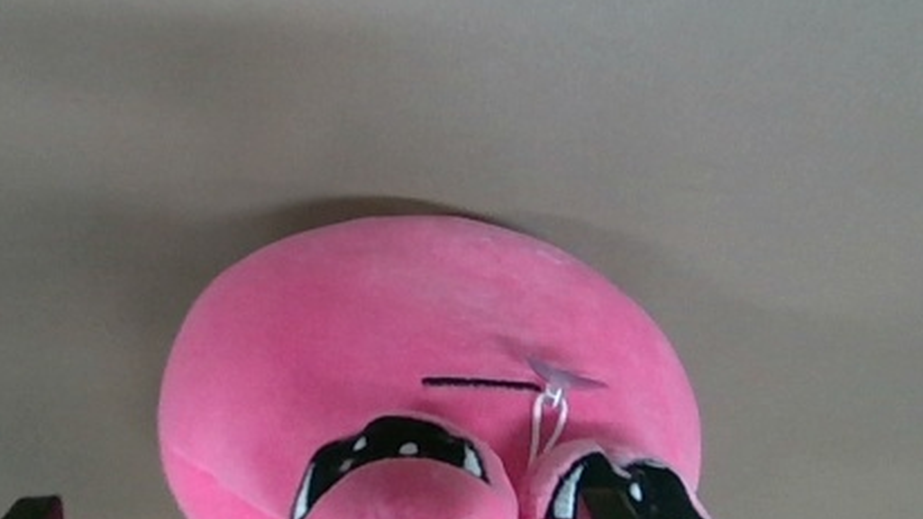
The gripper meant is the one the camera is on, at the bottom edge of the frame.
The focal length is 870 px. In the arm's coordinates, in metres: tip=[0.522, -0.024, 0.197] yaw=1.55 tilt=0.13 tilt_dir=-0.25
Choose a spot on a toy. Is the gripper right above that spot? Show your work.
Toy: at (416, 490)
Going straight down, the gripper lands at: (363, 218)
Gap right in the picture ≈ 0.019 m
Gap up in the picture ≈ -0.028 m
Picture right, in the arm's axes = (cos(yaw), sin(yaw)) = (cos(1.55), sin(1.55)) = (0.021, 1.000)
Picture up, in the arm's axes = (-sin(yaw), cos(yaw)) = (-1.000, 0.021)
Move = gap right × picture right + gap up × picture up = 0.019 × (0.021, 1.000) + (-0.028) × (-1.000, 0.021) = (0.028, 0.018) m
Target = tip + move = (0.522, -0.024) + (0.028, 0.018) = (0.550, -0.006) m
Distance to move = √(0.028² + 0.018²) = 0.033 m
Lined up (within 0.02 m)? 0.033 ≥ 0.02, so no
